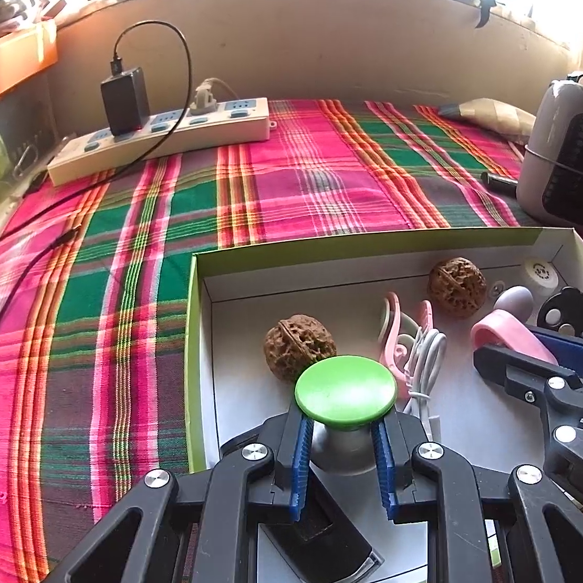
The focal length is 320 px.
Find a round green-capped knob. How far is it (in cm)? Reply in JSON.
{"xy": [344, 391], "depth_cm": 10.0}
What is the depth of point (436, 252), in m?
0.17
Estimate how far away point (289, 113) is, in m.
0.34
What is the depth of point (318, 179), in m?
0.24
